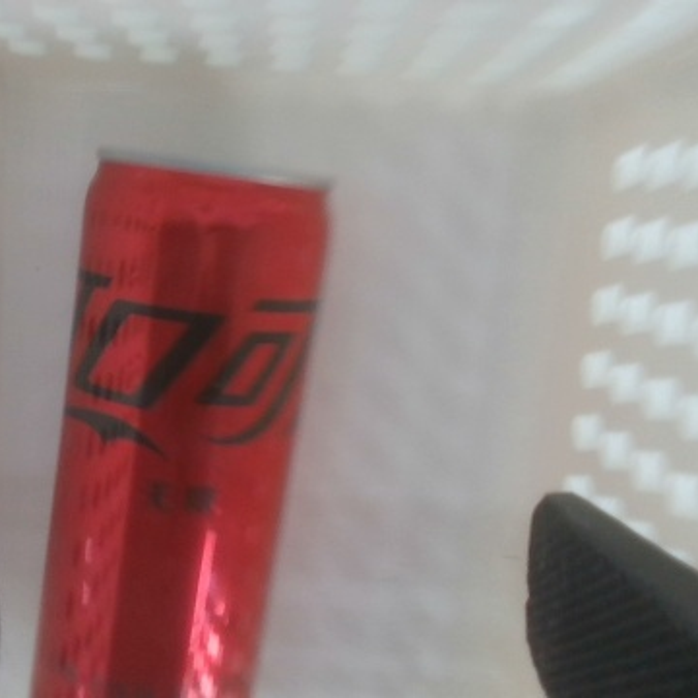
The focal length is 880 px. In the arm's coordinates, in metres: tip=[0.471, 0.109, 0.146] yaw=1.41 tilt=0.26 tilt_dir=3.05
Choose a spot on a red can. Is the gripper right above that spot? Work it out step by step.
Red can: pixel (192, 415)
Going straight down, the gripper lands at: (267, 448)
Gap right in the image ≈ -0.017 m
Gap up in the image ≈ 0.009 m
Image right, in the arm's axes = (cos(yaw), sin(yaw)) = (cos(1.41), sin(1.41)) = (0.160, 0.987)
Image up, in the arm's axes = (-sin(yaw), cos(yaw)) = (-0.987, 0.160)
Move = gap right × image right + gap up × image up = -0.017 × (0.160, 0.987) + 0.009 × (-0.987, 0.160) = (-0.012, -0.015) m
New position = tip + move = (0.471, 0.109) + (-0.012, -0.015) = (0.459, 0.094) m
Length of the move = √((-0.012)² + (-0.015)²) = 0.019 m
Lined up (within 0.02 m)? 0.019 < 0.02, so yes
